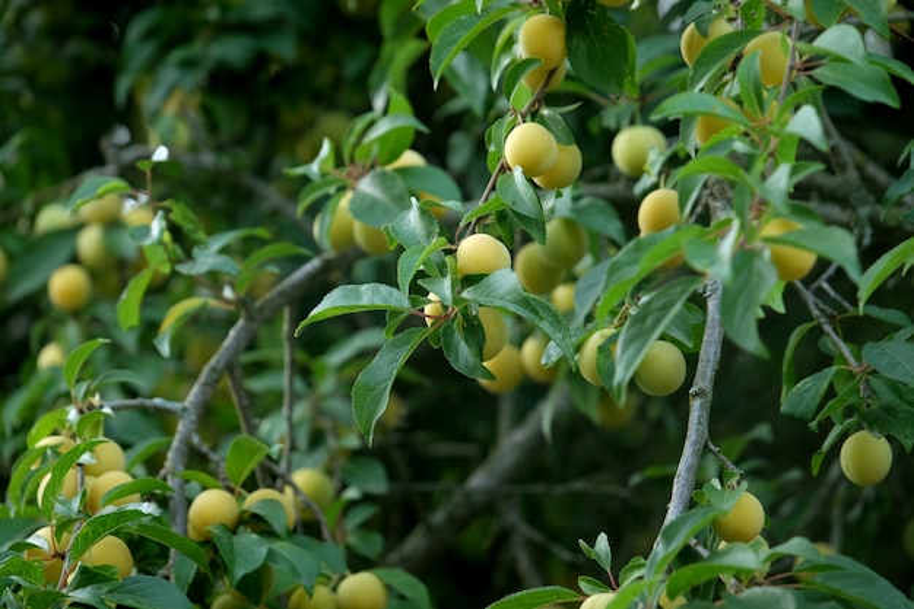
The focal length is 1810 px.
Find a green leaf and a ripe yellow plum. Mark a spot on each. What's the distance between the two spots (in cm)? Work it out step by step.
Green leaf: at (381, 378), depth ~ 86.7 cm
Ripe yellow plum: at (787, 254), depth ~ 75.3 cm
Difference in the image plane ~ 18.3 cm
Depth difference = 86.7 - 75.3 = 11.4 cm
Straight-line distance = sqrt(difference in the image plane**2 + depth difference**2) = sqrt(18.3**2 + 11.4**2) = 21.6 cm
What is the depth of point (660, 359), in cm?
92.1
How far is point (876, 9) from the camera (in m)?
0.82
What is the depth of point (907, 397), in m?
0.92
